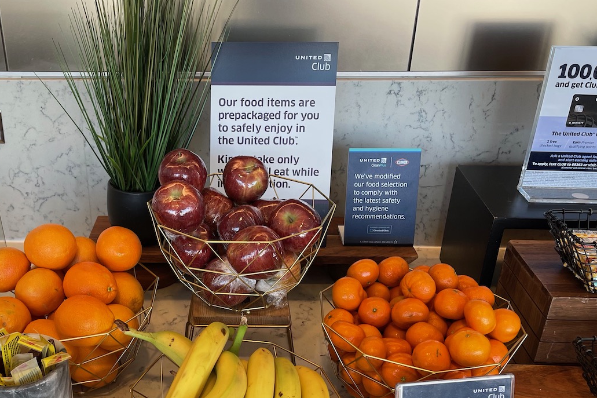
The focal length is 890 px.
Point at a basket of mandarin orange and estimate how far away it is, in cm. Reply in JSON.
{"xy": [413, 328], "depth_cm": 111.2}
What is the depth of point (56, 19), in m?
1.362
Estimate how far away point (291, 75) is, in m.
1.319
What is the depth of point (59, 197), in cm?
154.6
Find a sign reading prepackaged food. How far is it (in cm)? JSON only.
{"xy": [276, 111], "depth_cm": 133.7}
